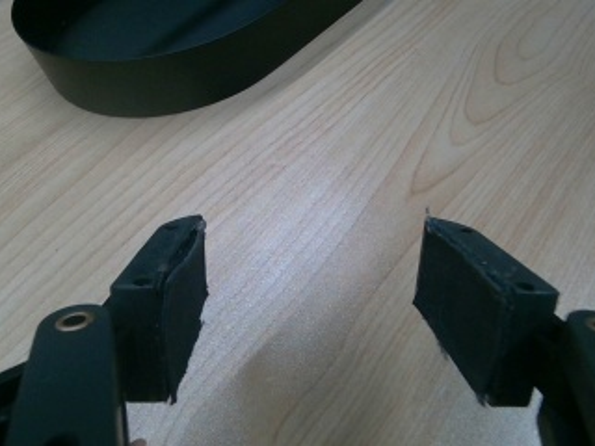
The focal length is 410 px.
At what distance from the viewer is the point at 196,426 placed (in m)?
0.113

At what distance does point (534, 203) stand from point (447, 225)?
0.074 m

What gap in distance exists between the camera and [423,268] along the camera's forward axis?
9.8 cm

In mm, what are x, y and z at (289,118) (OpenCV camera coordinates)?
(-4, -47, 182)

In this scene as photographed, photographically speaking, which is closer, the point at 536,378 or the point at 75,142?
the point at 536,378

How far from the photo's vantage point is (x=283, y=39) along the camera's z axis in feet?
0.644

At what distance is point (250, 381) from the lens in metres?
0.119

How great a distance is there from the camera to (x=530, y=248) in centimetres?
13.8

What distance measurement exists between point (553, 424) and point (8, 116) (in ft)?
0.807

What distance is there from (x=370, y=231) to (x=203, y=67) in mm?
103

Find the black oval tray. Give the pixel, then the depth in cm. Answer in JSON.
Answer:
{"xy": [158, 88], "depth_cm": 17.7}

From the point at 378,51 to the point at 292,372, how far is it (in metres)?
0.162

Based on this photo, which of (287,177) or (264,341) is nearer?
(264,341)

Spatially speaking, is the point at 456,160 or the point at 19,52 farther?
the point at 19,52

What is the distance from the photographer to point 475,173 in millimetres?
157

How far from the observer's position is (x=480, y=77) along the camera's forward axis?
18.8 cm

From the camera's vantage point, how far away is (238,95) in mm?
193

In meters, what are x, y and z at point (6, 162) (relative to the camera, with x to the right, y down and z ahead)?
(-0.135, -0.028, 0.178)
